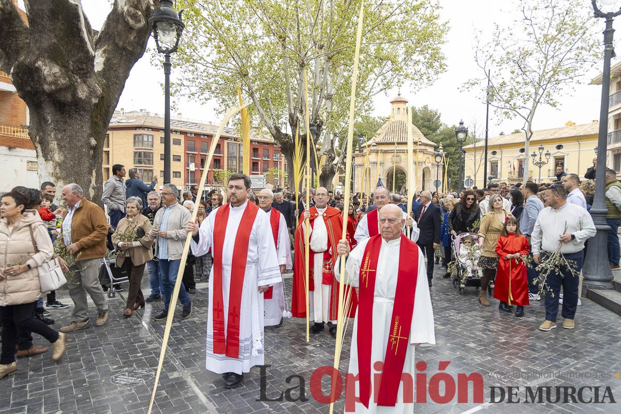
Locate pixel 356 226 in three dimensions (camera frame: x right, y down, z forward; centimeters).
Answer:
(66, 28, 546)

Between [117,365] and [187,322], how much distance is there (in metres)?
1.46

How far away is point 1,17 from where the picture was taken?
6.82 meters

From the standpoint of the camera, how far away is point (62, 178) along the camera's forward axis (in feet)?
22.5

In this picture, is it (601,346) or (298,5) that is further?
(298,5)

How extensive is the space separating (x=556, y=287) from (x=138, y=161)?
5248 cm

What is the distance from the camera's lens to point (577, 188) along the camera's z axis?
6457mm

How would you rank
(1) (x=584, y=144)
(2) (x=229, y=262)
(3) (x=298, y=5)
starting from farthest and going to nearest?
(1) (x=584, y=144)
(3) (x=298, y=5)
(2) (x=229, y=262)

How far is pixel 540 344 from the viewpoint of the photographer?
188 inches

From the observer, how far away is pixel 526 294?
588 centimetres

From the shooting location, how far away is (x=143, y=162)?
50.6m

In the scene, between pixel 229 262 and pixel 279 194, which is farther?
pixel 279 194

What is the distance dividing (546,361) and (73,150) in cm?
789

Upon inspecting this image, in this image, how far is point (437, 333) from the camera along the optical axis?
518cm

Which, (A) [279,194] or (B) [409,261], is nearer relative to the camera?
(B) [409,261]

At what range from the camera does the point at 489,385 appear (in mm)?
3746

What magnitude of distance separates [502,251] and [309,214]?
3.32m

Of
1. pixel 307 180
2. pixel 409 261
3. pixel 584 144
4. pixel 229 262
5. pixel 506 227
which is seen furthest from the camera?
pixel 584 144

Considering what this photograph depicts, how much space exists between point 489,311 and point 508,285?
21.0 inches

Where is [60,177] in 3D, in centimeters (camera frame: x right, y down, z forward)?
(-448, -52, 687)

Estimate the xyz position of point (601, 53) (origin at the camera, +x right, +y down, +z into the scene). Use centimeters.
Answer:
(1319, -696, 1742)

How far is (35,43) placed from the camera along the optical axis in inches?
254

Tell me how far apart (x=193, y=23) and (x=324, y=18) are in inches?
190
